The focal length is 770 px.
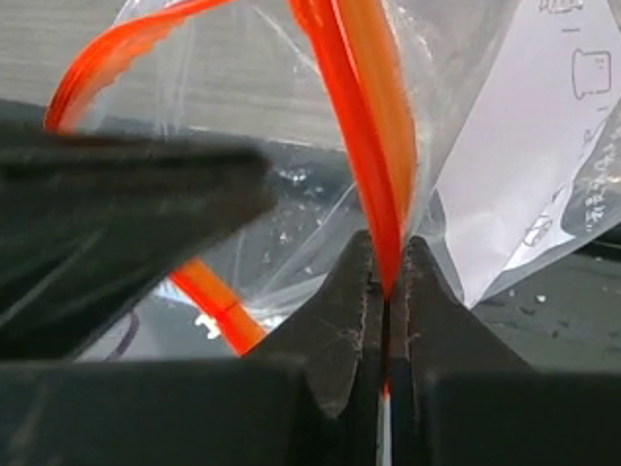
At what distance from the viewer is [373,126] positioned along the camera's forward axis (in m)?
0.119

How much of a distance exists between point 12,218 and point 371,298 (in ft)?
0.237

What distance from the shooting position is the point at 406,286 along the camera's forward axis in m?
0.109

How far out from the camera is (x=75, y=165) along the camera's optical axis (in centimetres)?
15.1

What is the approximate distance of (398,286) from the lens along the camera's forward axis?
0.361 ft

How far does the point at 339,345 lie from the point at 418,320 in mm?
13

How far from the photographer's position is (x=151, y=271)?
0.165 metres

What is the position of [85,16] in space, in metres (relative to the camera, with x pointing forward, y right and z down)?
(0.517, -0.149, -0.144)

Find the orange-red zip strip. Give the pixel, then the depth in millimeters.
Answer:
(345, 53), 116 millimeters

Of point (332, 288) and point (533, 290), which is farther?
point (533, 290)

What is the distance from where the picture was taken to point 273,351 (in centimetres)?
8.9

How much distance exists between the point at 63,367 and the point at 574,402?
0.075 ft

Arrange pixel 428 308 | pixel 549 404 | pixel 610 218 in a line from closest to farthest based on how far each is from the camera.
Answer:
pixel 549 404
pixel 428 308
pixel 610 218

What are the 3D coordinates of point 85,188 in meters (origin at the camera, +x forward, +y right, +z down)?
(0.151, -0.042, -0.009)

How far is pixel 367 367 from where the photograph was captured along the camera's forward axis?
0.273 ft

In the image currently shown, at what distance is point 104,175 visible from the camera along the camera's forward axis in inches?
6.03

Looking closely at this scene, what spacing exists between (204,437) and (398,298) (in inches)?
2.87

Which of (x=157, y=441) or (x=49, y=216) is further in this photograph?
(x=49, y=216)
